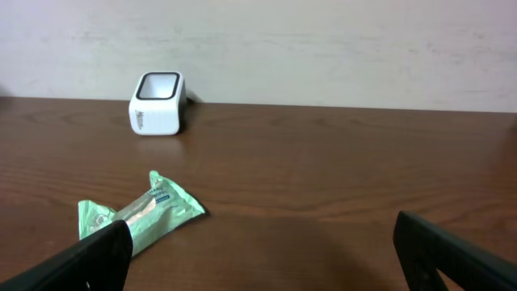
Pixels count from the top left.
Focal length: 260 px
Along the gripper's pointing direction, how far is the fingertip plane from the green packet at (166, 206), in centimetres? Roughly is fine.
around 15 centimetres
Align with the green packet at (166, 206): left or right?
left
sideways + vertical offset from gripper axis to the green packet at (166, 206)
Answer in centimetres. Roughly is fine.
10 centimetres to the left, 10 centimetres down
